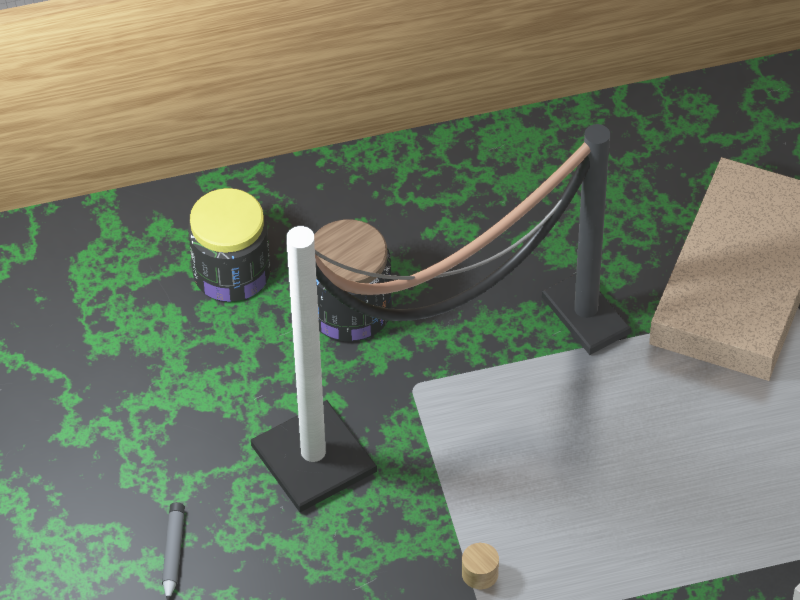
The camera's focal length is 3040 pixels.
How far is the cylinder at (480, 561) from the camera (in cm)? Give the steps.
Real size ~ 4.5 cm
Endpoints: (480, 543), (480, 588)
Apparent size = 588 - 543 = 45 px
Distance = focal length * real size / apparent size = 3040 * 4.5 / 45 = 304.0 cm
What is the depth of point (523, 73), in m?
3.390
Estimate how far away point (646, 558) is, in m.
3.076
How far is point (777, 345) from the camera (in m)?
3.180
